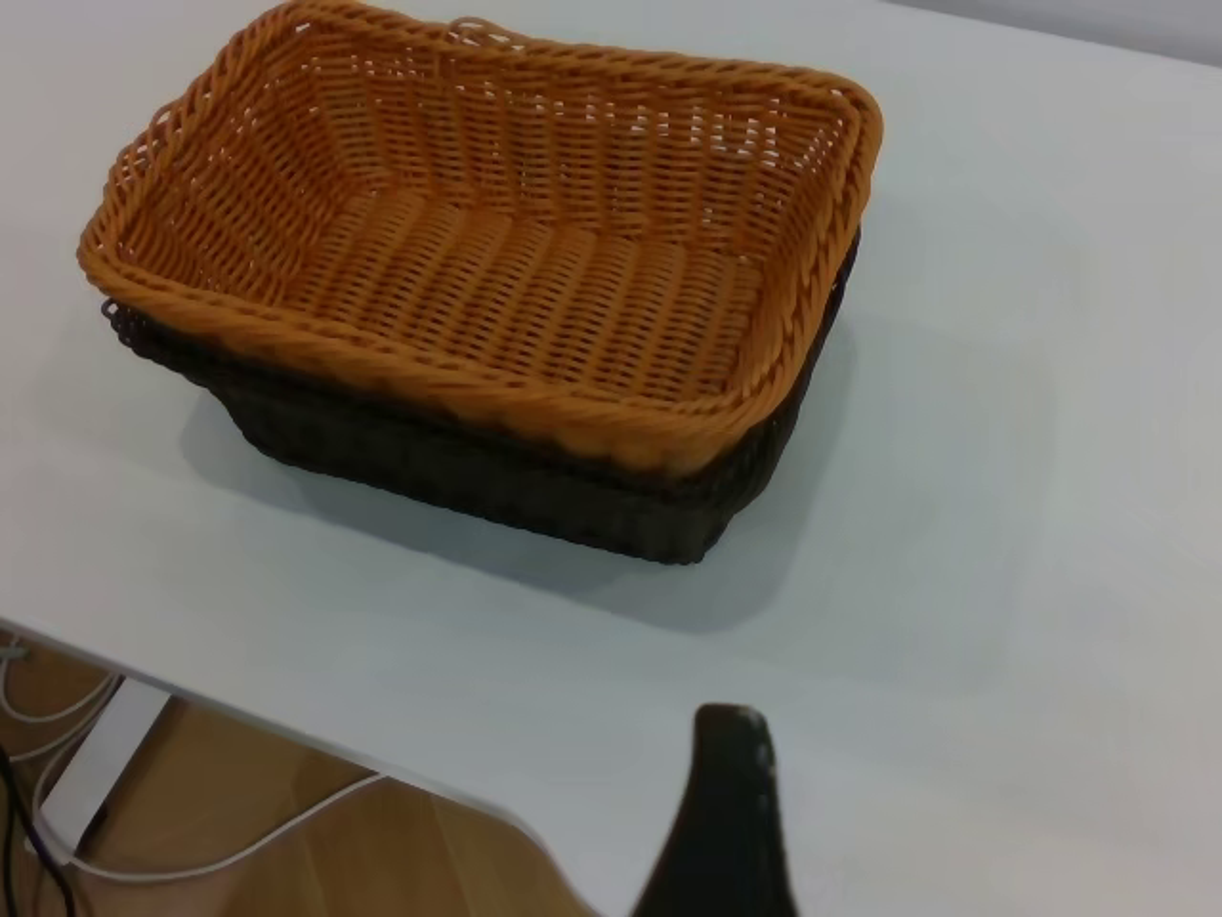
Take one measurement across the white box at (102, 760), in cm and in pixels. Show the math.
Real size: about 5.9 cm
Edges: (80, 747), (121, 772)
Size in pixels = sqrt((121 - 80)^2 + (772 - 747)^2) = 48 px
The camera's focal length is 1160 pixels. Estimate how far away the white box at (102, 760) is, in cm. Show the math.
Depth = focal length * real size / size in pixels = 1160 * 5.9 / 48 = 142.6 cm
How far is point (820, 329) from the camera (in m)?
0.46
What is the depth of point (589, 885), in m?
0.46
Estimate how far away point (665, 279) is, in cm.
55.1
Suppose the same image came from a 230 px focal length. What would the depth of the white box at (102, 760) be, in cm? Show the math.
Depth = focal length * real size / size in pixels = 230 * 5.9 / 48 = 28.3 cm
